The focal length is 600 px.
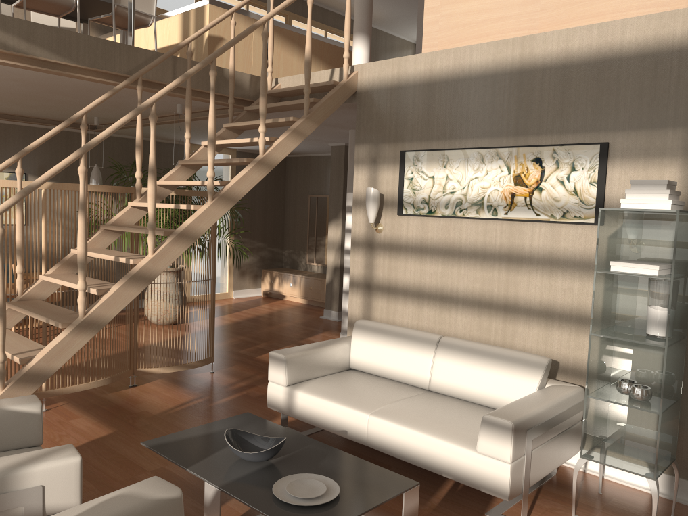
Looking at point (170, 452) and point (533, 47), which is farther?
point (533, 47)

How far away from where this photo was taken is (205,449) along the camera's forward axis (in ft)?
9.98

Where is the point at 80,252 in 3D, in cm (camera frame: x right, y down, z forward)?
(-146, -3, 332)

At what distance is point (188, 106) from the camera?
4786 mm

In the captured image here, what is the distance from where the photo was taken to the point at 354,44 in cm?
652

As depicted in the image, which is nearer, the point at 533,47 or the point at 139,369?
the point at 533,47

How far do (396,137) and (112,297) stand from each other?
2.37 m

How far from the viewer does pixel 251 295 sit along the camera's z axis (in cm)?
1001

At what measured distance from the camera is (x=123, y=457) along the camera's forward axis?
11.8 ft

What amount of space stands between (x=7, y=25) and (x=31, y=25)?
149 mm

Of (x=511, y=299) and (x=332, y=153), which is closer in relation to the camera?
(x=511, y=299)

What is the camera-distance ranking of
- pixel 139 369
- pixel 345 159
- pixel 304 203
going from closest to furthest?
pixel 139 369
pixel 345 159
pixel 304 203

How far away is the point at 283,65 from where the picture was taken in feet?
22.8

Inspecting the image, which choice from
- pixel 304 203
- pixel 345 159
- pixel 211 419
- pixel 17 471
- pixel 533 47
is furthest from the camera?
pixel 304 203

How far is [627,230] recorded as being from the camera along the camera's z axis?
322 centimetres

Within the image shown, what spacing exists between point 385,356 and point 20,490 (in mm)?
2447

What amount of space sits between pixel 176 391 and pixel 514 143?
3233 millimetres

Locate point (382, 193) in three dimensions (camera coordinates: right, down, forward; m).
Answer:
(0.30, -0.50, 4.71)

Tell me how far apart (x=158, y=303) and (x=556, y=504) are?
210 inches

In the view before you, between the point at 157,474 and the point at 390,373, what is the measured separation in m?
1.59

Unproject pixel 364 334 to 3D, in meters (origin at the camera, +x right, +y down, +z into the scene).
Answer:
(0.14, 0.55, 4.28)

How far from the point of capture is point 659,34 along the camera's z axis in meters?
3.34

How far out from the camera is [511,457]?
2.83 metres
